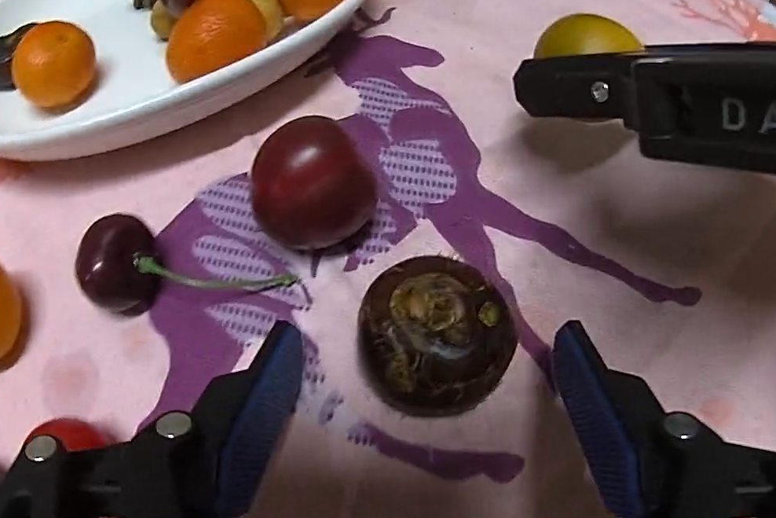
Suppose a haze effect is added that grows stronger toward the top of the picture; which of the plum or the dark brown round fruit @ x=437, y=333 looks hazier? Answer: The plum
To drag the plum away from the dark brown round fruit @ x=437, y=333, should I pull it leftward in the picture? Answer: Yes
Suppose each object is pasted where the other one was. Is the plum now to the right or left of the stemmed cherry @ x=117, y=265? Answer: Left
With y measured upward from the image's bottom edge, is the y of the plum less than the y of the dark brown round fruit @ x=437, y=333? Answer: No
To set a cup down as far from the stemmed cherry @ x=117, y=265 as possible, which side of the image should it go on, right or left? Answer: Right
